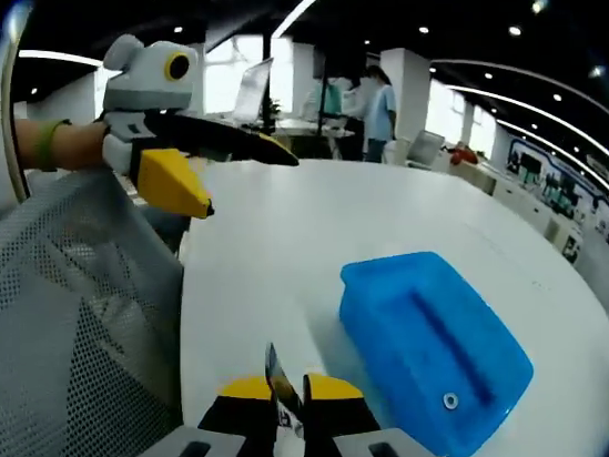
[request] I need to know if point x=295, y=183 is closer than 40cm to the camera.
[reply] Nope.
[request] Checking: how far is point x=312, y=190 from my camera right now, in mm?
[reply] Around 488mm.
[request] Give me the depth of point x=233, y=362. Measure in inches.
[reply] Around 5.9in.
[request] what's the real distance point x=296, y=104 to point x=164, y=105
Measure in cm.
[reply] Around 418.5cm.
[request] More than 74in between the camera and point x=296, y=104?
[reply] Yep.
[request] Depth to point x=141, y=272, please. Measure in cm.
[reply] Around 17.8cm.
